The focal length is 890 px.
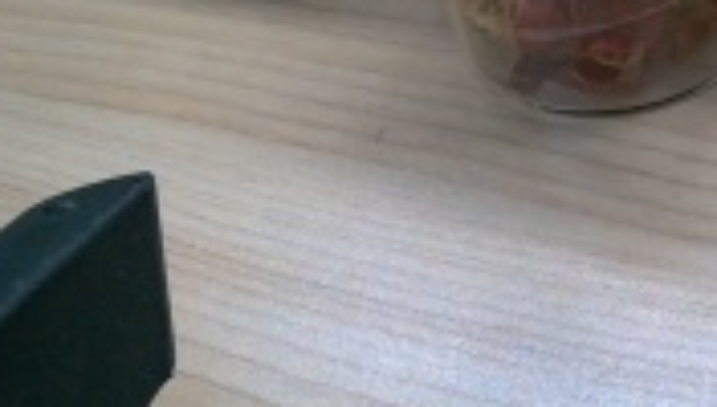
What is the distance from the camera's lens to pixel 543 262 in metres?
0.138

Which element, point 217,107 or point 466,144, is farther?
point 217,107

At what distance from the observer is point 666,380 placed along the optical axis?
4.74 inches

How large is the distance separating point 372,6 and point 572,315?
0.278 feet

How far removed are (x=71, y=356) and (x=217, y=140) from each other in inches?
4.05

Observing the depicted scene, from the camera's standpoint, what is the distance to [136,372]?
0.299 ft

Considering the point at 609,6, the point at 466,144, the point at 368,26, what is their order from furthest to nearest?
the point at 368,26
the point at 466,144
the point at 609,6

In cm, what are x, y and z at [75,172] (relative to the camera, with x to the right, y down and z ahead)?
(-5.5, -0.6, 18.6)

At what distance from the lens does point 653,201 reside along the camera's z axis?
137 millimetres

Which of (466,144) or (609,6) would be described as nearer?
(609,6)

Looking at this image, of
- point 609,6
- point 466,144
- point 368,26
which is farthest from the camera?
point 368,26

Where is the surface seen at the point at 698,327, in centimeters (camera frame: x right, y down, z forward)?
(4.9, 1.8, 12.3)

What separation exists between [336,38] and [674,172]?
0.253 feet

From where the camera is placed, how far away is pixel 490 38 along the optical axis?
0.489ft

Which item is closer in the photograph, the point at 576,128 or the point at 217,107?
the point at 576,128

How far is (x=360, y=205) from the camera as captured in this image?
157 mm

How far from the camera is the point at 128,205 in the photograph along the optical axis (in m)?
0.088

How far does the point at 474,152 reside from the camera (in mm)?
156

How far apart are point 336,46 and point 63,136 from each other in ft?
0.197

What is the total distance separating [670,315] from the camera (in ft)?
0.412

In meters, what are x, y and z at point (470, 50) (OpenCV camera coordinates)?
(0.020, -0.028, 0.158)

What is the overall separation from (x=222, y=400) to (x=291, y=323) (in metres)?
0.016

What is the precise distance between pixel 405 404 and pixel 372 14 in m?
0.086
